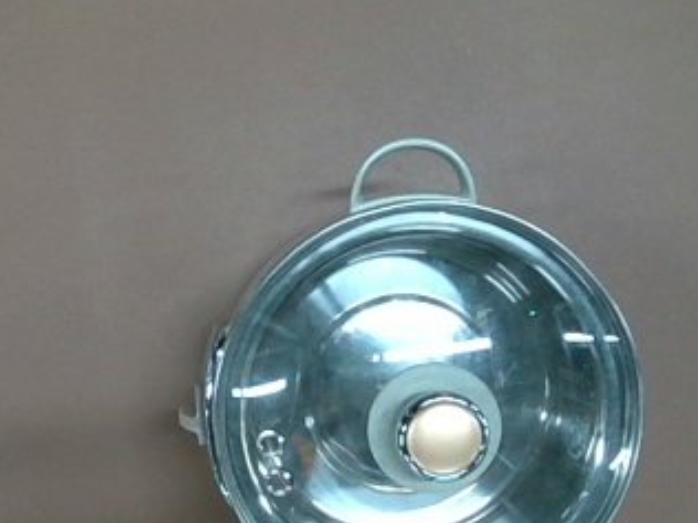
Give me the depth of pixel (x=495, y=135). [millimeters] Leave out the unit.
614

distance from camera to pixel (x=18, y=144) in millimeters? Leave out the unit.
589

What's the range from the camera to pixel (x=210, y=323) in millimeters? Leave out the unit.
596

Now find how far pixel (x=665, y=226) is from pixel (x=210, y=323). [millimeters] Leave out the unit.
325

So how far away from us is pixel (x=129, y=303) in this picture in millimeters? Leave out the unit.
592

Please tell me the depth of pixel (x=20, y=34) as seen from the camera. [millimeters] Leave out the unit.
590

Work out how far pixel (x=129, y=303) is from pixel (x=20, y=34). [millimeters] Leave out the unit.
198

